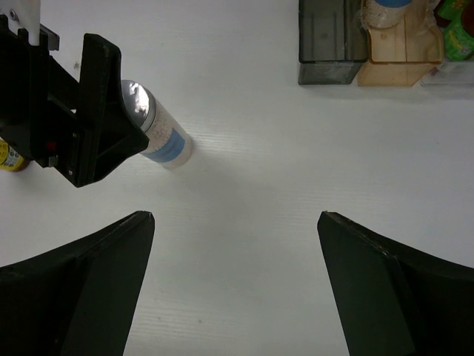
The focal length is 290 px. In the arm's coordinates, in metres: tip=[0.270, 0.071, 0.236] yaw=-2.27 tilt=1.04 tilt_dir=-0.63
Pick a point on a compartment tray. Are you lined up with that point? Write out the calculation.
Compartment tray: at (326, 70)
Spot straight below the gripper: (258, 226)
Offset right in the picture ≈ 0.091 m
Offset up in the picture ≈ 0.190 m
Picture right, in the arm's axes = (cos(yaw), sin(yaw)) = (cos(-2.27), sin(-2.27)) = (-0.644, -0.765)
Picture up, in the arm's axes = (-sin(yaw), cos(yaw)) = (0.765, -0.644)
Move = offset right × picture right + offset up × picture up = 0.091 × (-0.644, -0.765) + 0.190 × (0.765, -0.644) = (0.087, -0.192) m
Target = tip + move = (0.270, 0.071) + (0.087, -0.192) = (0.357, -0.121) m
Distance to move = √(0.087² + (-0.192)²) = 0.211 m
Lined up (within 0.02 m)? 0.211 ≥ 0.02, so no
